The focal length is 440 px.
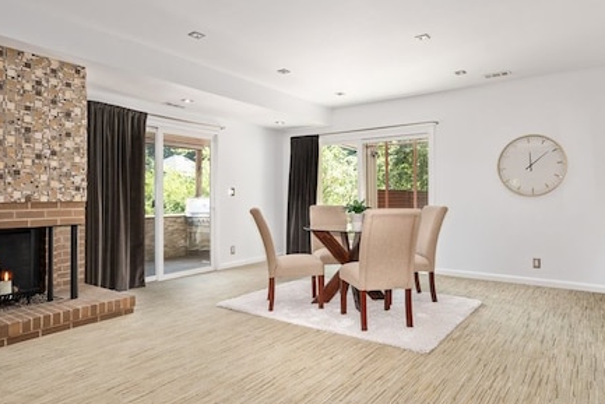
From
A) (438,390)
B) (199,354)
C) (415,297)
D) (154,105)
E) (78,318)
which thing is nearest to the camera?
(438,390)

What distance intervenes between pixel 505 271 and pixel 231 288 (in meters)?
3.33

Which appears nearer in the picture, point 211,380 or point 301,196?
point 211,380

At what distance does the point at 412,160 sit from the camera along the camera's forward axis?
20.5 feet

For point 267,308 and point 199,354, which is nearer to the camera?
point 199,354

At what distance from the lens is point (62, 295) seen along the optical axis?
163 inches

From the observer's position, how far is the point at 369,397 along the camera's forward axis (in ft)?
8.14

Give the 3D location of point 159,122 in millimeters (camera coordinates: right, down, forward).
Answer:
(-1811, -1032, 5606)

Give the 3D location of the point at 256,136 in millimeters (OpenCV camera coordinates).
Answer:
(-750, -1098, 7174)

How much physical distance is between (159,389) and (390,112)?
16.1ft

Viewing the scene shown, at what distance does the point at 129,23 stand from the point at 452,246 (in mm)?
4581

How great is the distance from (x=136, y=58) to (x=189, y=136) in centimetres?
213

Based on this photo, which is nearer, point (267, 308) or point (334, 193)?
point (267, 308)

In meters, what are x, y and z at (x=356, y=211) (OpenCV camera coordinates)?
(0.65, 0.10, 5.17)

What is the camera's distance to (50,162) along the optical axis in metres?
3.84

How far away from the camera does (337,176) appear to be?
7046 millimetres

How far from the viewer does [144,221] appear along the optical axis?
5.42 m

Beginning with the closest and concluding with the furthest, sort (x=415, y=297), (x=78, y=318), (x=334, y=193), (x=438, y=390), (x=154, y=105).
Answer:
1. (x=438, y=390)
2. (x=78, y=318)
3. (x=415, y=297)
4. (x=154, y=105)
5. (x=334, y=193)

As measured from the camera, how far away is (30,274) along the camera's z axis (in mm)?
4104

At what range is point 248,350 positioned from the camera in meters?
3.21

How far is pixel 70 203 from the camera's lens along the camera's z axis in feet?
13.2

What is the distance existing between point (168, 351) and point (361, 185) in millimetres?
4176

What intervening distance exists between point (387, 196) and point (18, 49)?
4.82 meters
